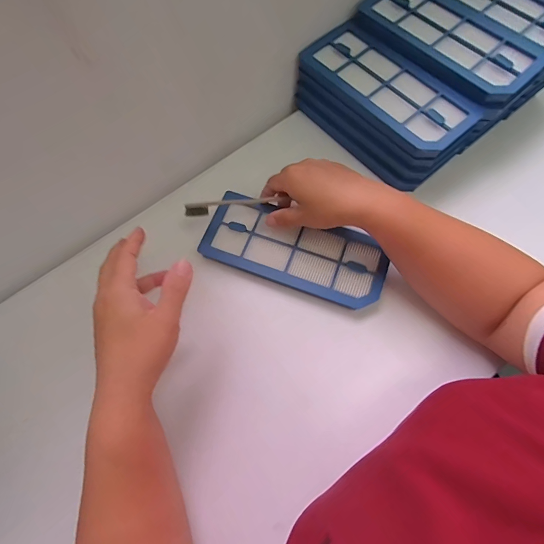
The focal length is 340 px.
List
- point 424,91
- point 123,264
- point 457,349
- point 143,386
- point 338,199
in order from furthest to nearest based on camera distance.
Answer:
1. point 424,91
2. point 457,349
3. point 338,199
4. point 123,264
5. point 143,386

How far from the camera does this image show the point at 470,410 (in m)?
0.241

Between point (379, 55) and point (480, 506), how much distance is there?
1.489ft

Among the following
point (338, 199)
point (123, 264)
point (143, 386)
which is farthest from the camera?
point (338, 199)

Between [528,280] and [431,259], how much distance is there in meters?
0.082

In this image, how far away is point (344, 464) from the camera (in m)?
0.355

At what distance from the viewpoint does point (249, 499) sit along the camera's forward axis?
329 mm

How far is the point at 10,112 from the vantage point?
1.244 ft

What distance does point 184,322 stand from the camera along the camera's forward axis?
0.373 meters

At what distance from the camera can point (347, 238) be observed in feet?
1.306

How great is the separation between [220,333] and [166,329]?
0.431 ft

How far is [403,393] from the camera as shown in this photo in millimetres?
370

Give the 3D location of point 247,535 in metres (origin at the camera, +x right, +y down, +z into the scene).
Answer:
(-0.022, 0.242, 0.312)

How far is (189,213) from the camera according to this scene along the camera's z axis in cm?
36.5

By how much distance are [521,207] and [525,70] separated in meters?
0.627

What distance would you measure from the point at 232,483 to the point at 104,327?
0.206 meters

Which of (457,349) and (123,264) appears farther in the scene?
(457,349)

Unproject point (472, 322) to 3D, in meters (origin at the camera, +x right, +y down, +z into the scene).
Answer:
(0.194, 0.049, 0.328)

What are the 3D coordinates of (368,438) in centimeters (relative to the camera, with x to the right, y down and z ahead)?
(10.3, 17.9, 36.4)

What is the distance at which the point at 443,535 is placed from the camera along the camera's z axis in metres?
0.190

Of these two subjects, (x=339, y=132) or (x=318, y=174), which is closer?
(x=318, y=174)

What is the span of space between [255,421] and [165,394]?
0.100m
